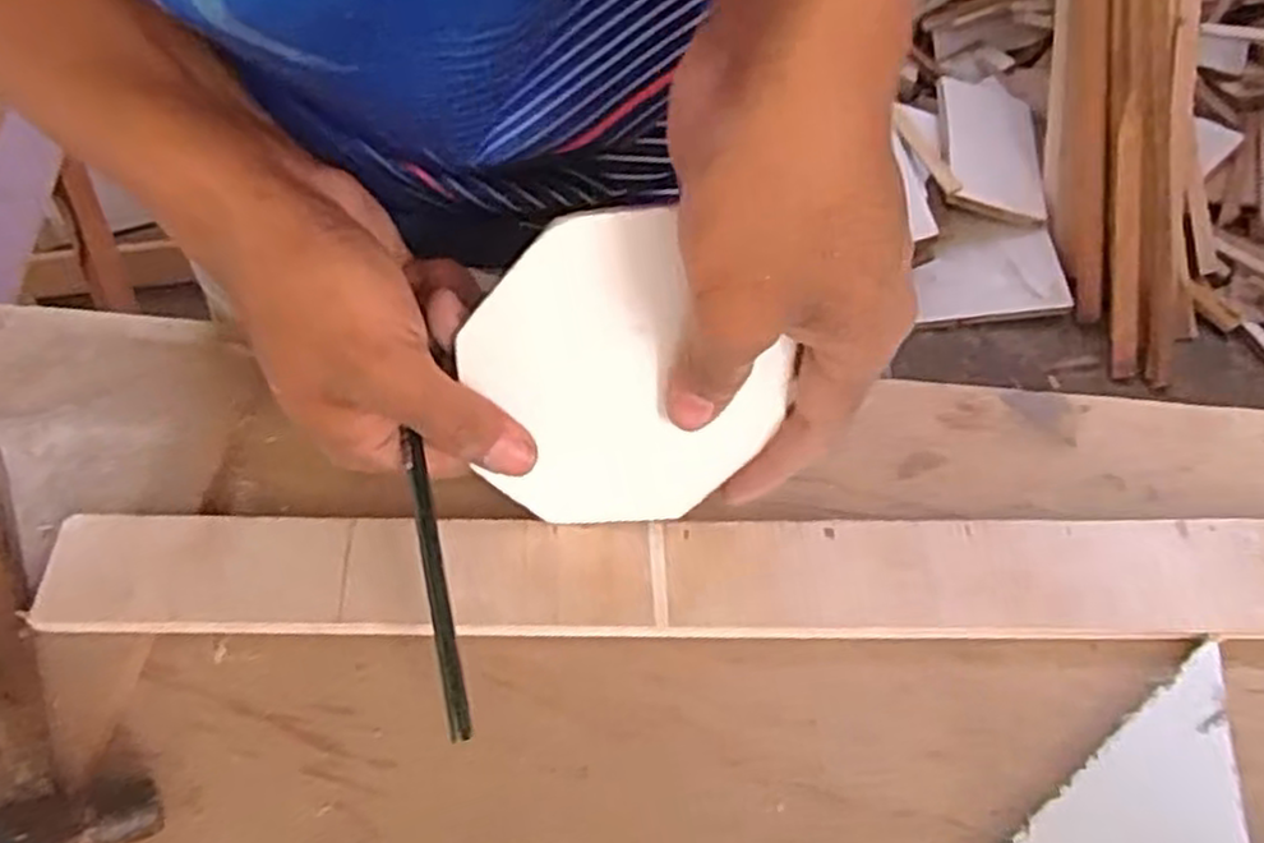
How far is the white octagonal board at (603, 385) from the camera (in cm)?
32.1
